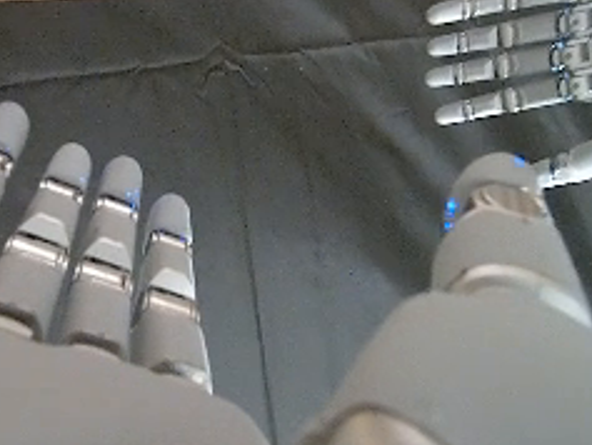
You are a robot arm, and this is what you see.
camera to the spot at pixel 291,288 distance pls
The camera is 80.4 centimeters from the spot at pixel 291,288.
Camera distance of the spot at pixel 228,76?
Estimated at 74.1 centimeters.
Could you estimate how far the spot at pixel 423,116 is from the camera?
It's roughly 89.7 centimeters from the lens.
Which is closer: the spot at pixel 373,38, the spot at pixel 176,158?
The spot at pixel 176,158 is the nearer one.
